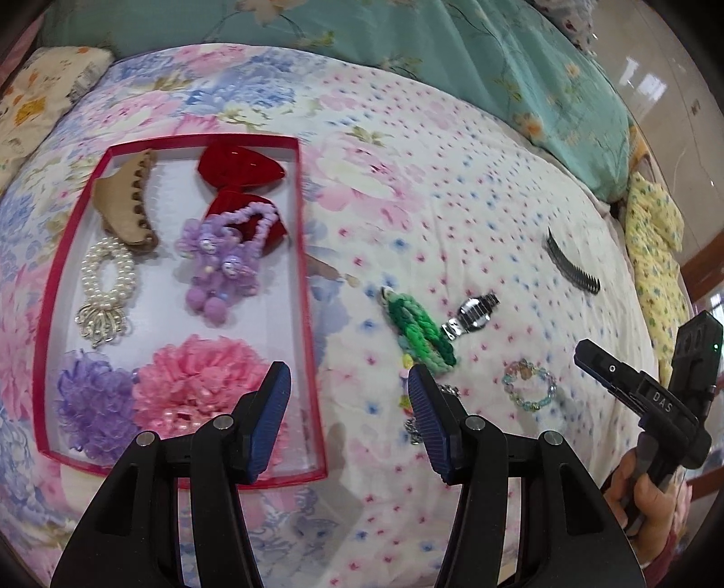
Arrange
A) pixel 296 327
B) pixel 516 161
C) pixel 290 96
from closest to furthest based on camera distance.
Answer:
pixel 296 327
pixel 290 96
pixel 516 161

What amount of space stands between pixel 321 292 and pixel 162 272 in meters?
0.128

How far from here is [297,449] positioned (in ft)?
0.529

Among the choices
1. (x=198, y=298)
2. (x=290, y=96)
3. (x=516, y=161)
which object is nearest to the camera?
(x=198, y=298)

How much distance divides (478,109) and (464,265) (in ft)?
1.283

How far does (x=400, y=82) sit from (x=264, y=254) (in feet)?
1.284

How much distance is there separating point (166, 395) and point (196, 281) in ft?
0.271

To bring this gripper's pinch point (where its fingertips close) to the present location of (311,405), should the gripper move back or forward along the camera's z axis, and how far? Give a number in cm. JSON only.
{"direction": "forward", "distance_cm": 3.0}

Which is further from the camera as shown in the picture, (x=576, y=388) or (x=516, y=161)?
(x=516, y=161)

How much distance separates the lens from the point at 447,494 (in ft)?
0.573

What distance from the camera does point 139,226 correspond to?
0.540 ft

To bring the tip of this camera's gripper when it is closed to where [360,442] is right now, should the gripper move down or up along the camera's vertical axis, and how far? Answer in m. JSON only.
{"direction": "down", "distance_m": 0.068}

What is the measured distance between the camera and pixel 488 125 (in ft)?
1.400

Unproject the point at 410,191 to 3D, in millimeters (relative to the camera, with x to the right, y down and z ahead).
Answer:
(73, -126, 309)

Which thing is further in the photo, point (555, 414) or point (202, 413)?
point (555, 414)

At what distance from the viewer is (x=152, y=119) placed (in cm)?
22.9

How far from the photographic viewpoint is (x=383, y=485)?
0.170 metres

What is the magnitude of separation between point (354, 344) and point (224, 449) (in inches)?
5.87

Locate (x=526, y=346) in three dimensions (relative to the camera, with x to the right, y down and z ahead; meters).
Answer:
(0.181, 0.050, 0.243)

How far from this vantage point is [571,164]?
49.7cm

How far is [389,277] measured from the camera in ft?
0.804

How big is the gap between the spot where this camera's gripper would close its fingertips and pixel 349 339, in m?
0.078

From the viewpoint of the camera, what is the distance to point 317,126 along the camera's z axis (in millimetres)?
298

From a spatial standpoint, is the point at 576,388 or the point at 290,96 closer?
the point at 576,388

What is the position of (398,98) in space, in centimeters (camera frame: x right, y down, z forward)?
(8.1, -32.4, 36.5)

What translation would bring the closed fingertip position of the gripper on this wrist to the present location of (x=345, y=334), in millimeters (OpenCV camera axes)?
(-2, -8, 79)

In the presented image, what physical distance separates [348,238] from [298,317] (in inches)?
3.44
